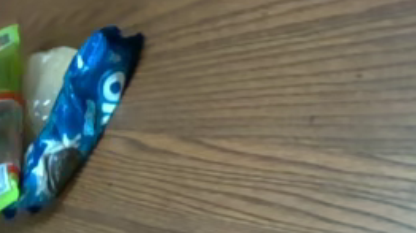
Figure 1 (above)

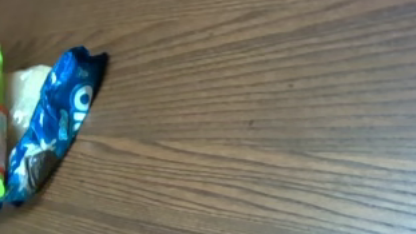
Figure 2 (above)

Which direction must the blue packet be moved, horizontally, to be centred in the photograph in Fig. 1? Right.
